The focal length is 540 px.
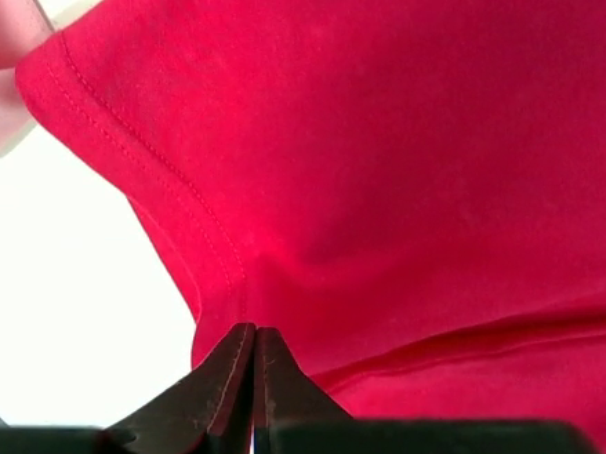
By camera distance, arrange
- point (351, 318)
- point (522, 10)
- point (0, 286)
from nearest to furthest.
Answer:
point (522, 10) → point (351, 318) → point (0, 286)

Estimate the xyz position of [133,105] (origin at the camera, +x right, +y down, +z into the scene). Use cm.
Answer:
(-4.9, -3.5, 15.6)

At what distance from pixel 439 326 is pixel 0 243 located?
0.601 feet

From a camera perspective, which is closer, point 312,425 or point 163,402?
point 312,425

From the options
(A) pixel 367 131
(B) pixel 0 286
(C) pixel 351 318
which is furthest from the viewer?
(B) pixel 0 286

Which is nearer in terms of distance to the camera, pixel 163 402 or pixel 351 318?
pixel 163 402

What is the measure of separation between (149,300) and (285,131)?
103 mm

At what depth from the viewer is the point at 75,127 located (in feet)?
0.509

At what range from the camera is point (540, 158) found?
143 millimetres

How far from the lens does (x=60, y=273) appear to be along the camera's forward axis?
224 mm

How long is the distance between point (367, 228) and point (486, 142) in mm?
41

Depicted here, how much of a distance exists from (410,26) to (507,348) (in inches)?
4.10

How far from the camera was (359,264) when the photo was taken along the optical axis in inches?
6.71

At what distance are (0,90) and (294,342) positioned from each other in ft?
0.388

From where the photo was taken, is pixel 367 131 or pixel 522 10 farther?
pixel 367 131

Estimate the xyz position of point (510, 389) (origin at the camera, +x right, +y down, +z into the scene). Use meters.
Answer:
(0.070, 0.055, 0.181)

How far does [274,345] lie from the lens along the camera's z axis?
0.401ft

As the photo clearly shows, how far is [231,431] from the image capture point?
3.19 inches

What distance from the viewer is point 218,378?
0.100 meters

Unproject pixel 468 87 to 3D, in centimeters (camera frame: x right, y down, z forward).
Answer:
(4.1, -3.4, 13.8)

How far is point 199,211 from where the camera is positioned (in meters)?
0.172

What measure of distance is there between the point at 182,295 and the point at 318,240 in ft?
0.228

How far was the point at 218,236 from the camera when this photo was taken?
0.176 meters
